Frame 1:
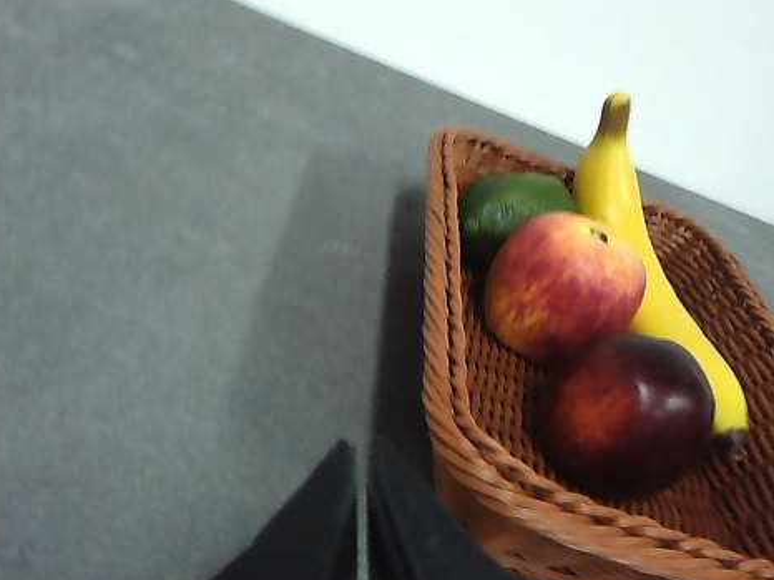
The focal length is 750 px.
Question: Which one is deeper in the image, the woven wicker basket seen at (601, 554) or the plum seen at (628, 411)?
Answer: The plum.

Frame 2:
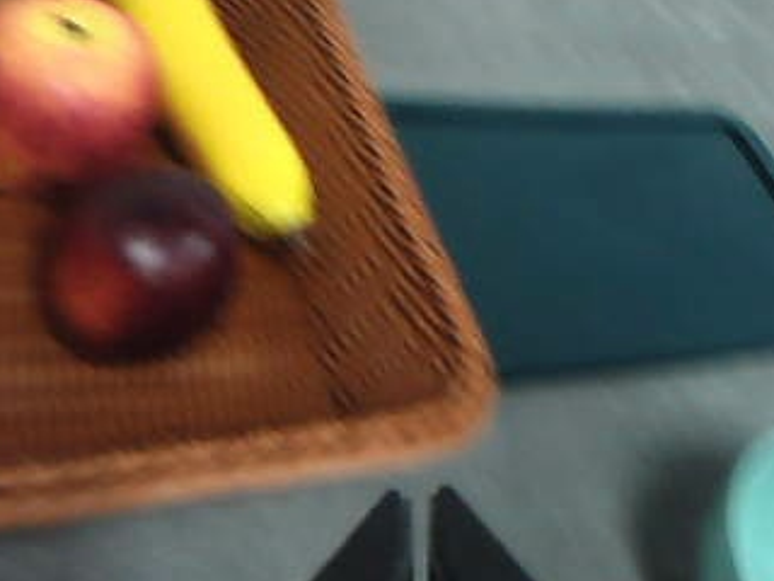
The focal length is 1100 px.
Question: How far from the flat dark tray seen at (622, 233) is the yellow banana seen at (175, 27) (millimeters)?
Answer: Roughly 235 mm.

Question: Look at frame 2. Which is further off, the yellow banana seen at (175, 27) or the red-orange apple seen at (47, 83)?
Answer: The yellow banana sits farther back.

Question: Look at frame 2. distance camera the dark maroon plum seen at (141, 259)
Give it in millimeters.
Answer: It's roughly 337 mm from the lens.

